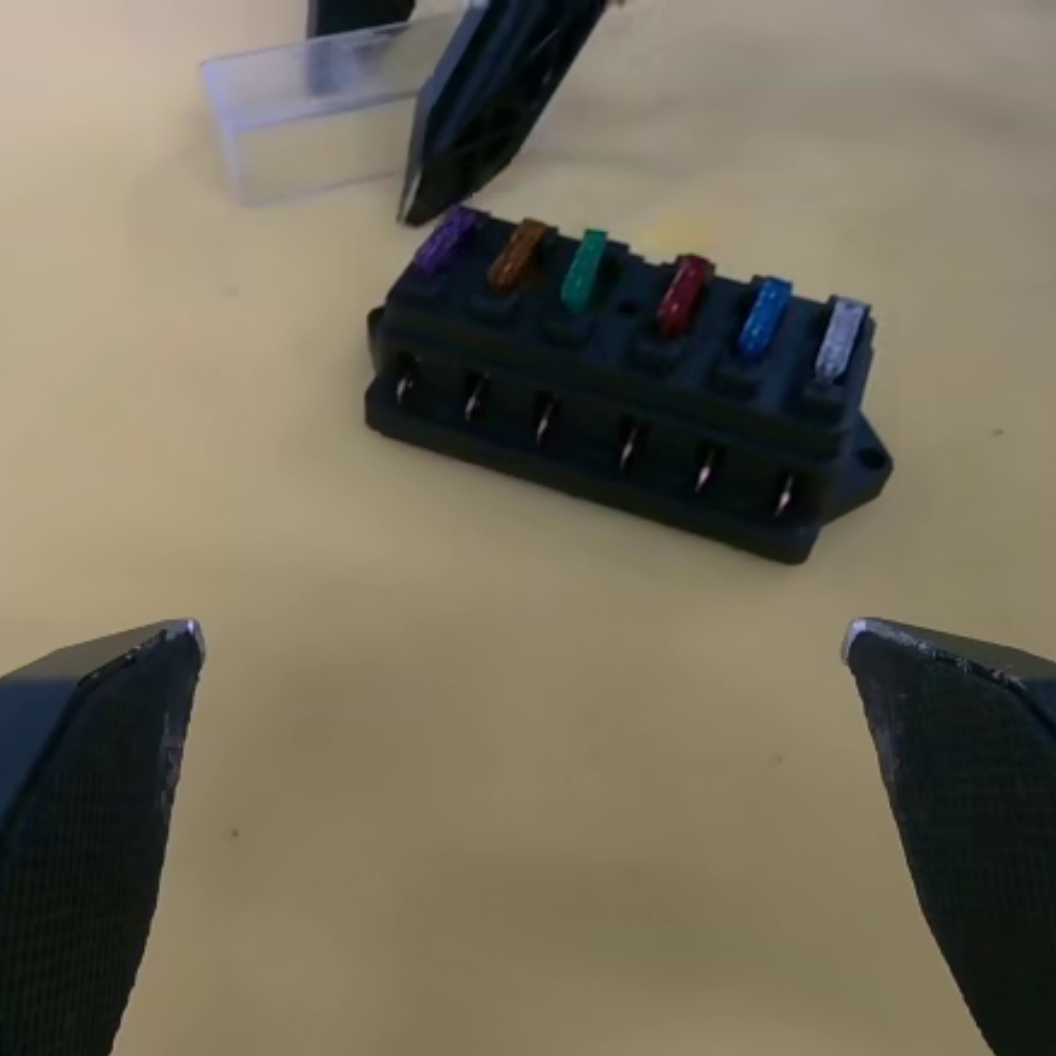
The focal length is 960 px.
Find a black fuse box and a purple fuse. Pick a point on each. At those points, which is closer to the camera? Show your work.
Black fuse box: at (741, 452), depth ≈ 16.9 cm
Purple fuse: at (459, 227), depth ≈ 19.0 cm
Depths: 16.9 < 19.0
Answer: black fuse box
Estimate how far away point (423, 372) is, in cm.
18.8
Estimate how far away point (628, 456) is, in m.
0.179
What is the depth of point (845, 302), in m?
0.173
